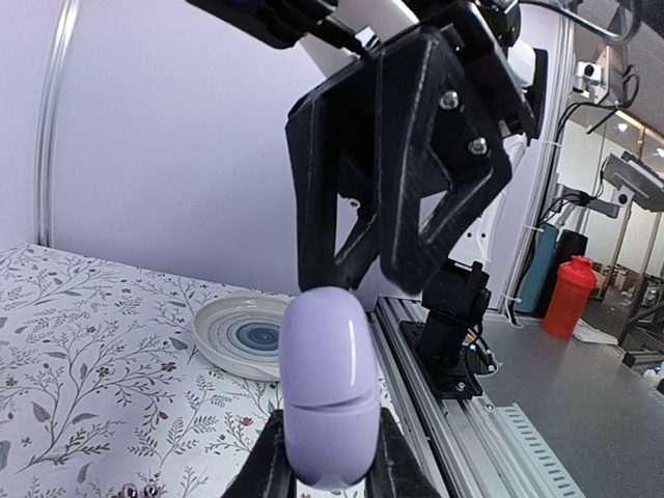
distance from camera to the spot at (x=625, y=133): 316 cm
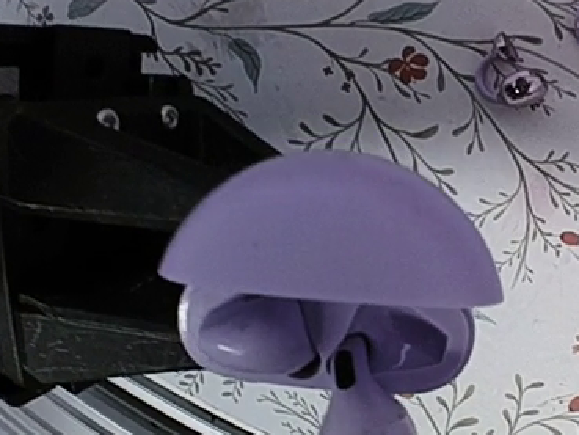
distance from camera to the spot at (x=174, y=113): 13 cm
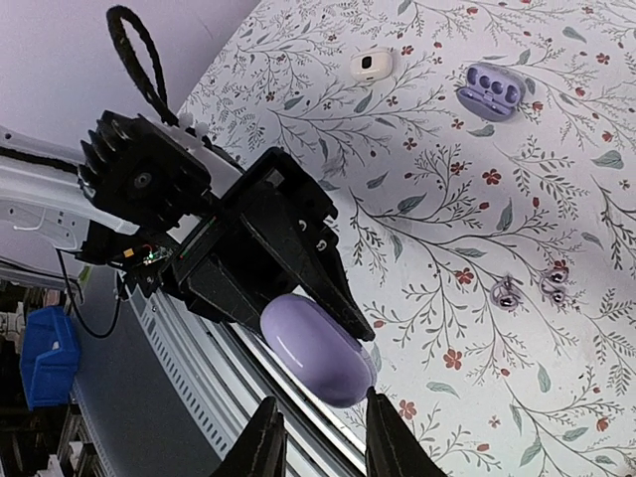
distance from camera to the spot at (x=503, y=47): 30 cm
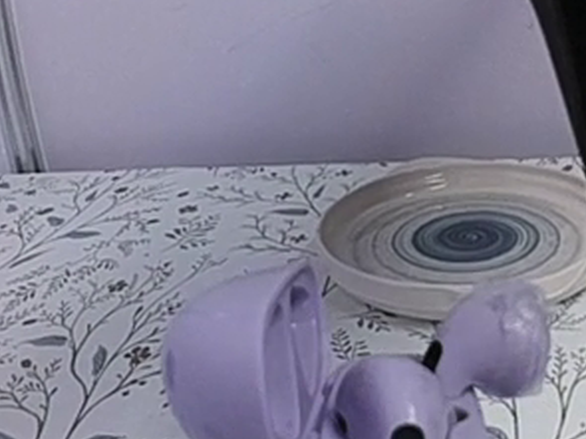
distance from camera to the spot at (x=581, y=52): 9 cm
